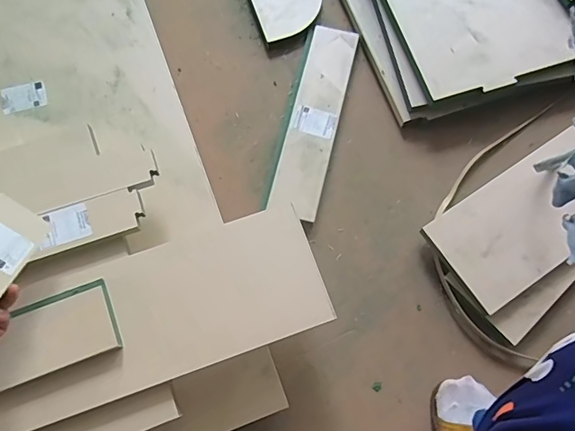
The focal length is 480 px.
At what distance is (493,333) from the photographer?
1.931ft

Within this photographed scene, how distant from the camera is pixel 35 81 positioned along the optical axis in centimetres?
64.0

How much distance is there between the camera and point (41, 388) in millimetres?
456

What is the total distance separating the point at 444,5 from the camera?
25.84 inches

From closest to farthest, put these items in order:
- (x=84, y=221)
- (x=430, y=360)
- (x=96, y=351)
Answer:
(x=96, y=351), (x=84, y=221), (x=430, y=360)

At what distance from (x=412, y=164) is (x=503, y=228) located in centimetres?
14.4

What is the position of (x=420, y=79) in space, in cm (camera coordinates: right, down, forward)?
(17.9, -18.2, 64.2)

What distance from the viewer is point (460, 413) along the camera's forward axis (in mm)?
547

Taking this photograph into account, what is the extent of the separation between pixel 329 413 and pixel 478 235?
0.949 feet

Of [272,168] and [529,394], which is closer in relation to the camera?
[529,394]

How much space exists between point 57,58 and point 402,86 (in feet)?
1.55

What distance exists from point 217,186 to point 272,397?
0.910ft

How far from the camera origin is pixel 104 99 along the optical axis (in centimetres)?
63.6

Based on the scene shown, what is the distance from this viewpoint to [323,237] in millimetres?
631

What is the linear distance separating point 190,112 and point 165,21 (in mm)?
150

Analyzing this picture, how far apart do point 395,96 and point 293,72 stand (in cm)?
14.9

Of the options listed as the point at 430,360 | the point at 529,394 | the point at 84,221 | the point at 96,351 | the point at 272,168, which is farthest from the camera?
the point at 272,168

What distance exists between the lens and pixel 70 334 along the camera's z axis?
1.556 feet

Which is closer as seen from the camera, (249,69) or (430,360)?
(430,360)

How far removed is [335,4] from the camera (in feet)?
2.34

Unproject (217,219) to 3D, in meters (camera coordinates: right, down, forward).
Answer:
(-0.090, 0.005, 0.612)

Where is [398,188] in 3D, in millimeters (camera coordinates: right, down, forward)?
(150, -36, 647)

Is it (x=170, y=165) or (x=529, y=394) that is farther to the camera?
(x=170, y=165)
